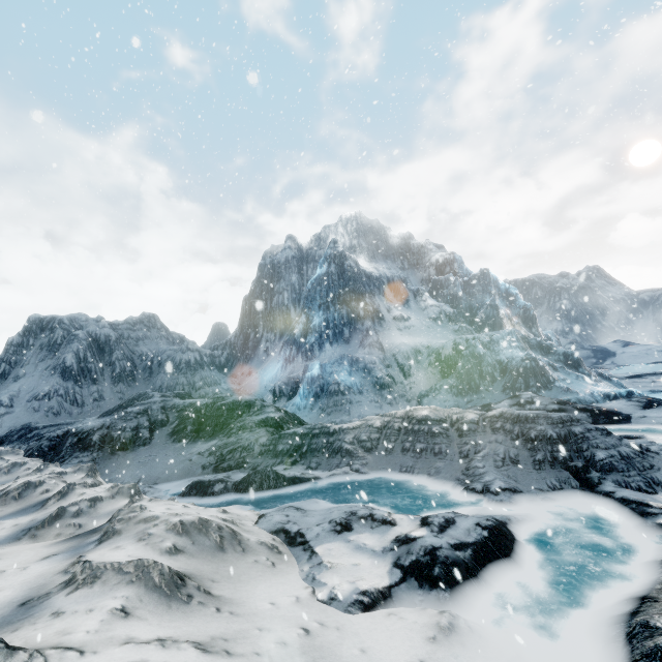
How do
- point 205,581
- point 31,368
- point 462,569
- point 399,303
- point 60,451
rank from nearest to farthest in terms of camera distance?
1. point 205,581
2. point 462,569
3. point 60,451
4. point 31,368
5. point 399,303

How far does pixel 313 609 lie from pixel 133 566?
237 cm

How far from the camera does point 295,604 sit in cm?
440

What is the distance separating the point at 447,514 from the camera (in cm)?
638

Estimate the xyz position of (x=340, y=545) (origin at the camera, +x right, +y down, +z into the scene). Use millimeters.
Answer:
(180, 3939, 6074)

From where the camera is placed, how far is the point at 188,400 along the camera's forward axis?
20000mm

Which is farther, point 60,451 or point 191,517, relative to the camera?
point 60,451

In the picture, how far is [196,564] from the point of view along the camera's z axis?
5.02 meters

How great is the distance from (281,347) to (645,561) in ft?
120

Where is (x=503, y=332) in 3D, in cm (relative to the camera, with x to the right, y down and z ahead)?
(1300, 12, 2498)

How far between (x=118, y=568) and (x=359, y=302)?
33.5 meters

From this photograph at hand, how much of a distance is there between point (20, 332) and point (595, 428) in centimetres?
4039

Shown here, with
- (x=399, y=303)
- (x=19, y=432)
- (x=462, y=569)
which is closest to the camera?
(x=462, y=569)

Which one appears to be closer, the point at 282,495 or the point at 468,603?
the point at 468,603

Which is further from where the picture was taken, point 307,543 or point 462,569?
point 307,543

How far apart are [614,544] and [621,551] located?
0.61 ft

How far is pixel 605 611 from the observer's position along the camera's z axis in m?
4.24

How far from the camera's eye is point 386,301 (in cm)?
3925

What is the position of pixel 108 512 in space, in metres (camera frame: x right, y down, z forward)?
(-5.06, 4.12, 7.52)

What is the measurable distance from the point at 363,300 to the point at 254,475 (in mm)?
28509

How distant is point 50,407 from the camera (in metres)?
24.8

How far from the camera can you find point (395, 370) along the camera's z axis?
2606cm

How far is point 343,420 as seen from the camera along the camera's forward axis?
2003 cm
